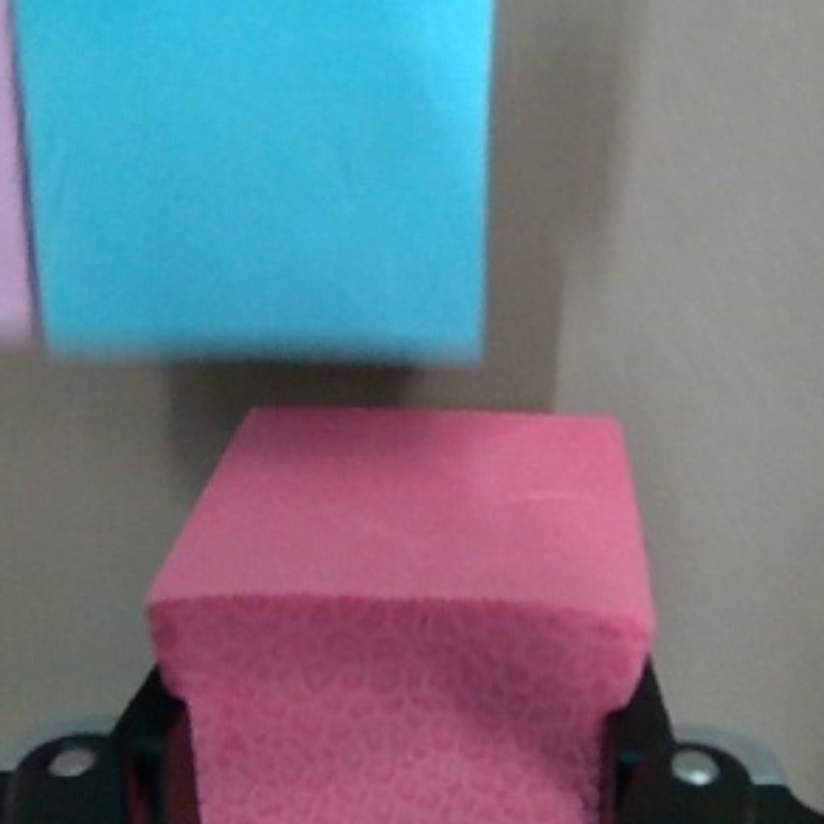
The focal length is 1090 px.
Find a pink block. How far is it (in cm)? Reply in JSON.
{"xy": [400, 606], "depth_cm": 12.9}
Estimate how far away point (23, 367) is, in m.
0.205
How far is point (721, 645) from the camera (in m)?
0.230
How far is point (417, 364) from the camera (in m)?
0.208
